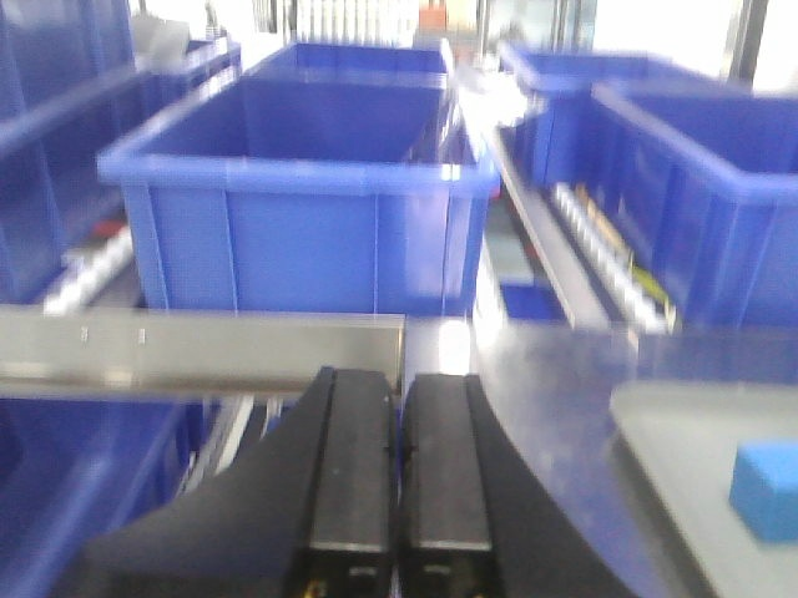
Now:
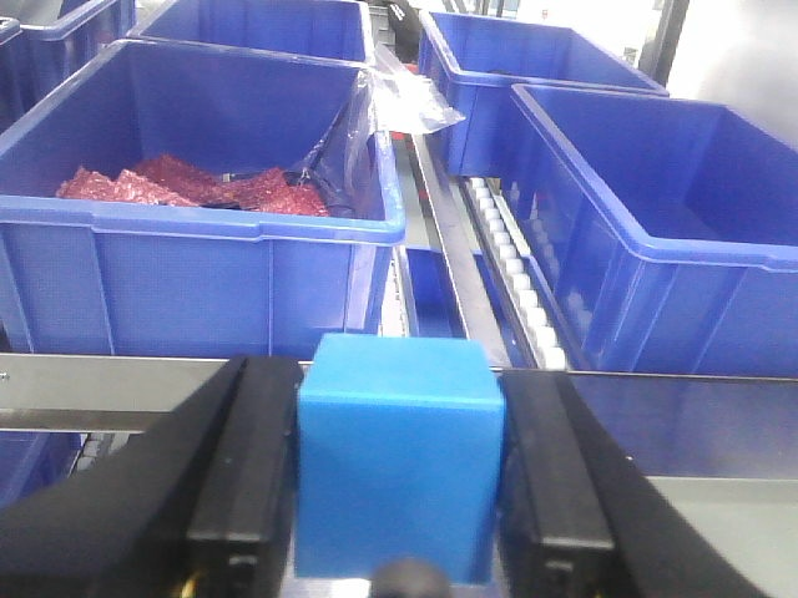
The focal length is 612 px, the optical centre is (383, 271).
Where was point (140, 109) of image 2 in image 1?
[249, 135]
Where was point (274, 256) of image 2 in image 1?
[380, 211]
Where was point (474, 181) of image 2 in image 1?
[558, 190]
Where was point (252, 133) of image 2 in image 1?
[347, 152]
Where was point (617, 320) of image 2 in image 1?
[717, 275]
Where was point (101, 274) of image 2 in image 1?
[230, 234]
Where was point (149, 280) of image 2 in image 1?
[269, 240]
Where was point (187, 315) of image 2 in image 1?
[301, 275]
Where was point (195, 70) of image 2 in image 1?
[297, 97]
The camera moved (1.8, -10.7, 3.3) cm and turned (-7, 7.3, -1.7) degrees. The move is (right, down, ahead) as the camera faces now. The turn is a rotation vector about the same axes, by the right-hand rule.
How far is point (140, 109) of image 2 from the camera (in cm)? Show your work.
In image 1: (249, 135)
Lens distortion: small
Without the rotation = (249, 135) rotated by (7, -7.3, 1.7) degrees = (163, 42)
Disparity in y = 42 − 109 = -67 px
Pixels from centre = 42 − 271 = -229 px
Depth = (focal length × move down − pixels from centre × move ahead) / disparity = (612 × (-10.7) − (-229) × 3.3) / (-67) = (-6548.4 − (-755.7)) / (-67) = -5792.7 / (-67) = 86.5 cm
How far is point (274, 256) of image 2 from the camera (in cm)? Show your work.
In image 1: (380, 211)
Lens distortion: small
Without the rotation = (380, 211) rotated by (7, -7.3, 1.7) degrees = (304, 132)
Disparity in y = 132 − 256 = -124 px
Pixels from centre = 132 − 271 = -139 px
Depth = (focal length × move down − pixels from centre × move ahead) / disparity = (612 × (-10.7) − (-139) × 3.3) / (-124) = (-6548.4 − (-458.7)) / (-124) = -6089.7 / (-124) = 49.1 cm
